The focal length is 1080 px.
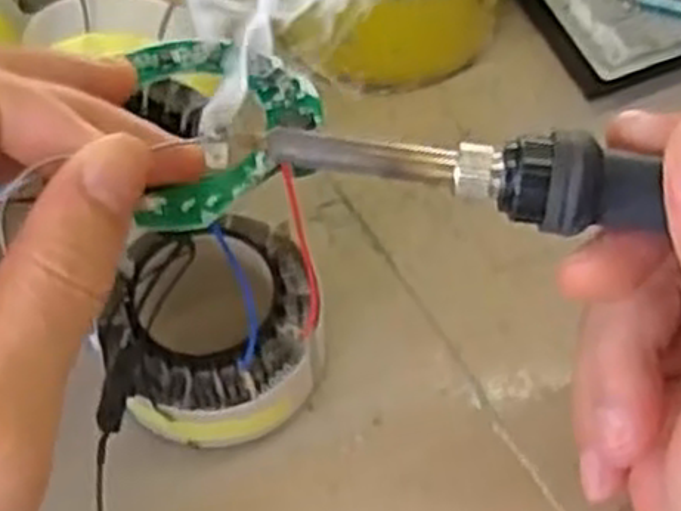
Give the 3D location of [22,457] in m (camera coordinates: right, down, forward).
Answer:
(-0.060, 0.038, 0.201)

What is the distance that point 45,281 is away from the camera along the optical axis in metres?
0.209

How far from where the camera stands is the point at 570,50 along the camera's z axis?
385 millimetres

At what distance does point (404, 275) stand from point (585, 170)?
0.127 meters

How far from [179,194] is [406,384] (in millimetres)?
114

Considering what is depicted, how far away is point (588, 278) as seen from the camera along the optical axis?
0.240 meters

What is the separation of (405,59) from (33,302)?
8.20 inches

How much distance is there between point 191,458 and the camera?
0.319 meters

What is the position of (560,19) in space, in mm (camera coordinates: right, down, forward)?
(78, -84, 389)

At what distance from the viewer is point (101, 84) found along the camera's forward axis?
0.264 metres

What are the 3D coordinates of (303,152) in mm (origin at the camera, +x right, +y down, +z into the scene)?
(-8, -23, 243)

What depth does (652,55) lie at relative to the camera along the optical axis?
0.379m

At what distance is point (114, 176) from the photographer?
0.223m

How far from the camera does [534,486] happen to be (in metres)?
0.315

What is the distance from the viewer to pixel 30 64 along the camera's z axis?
0.829ft
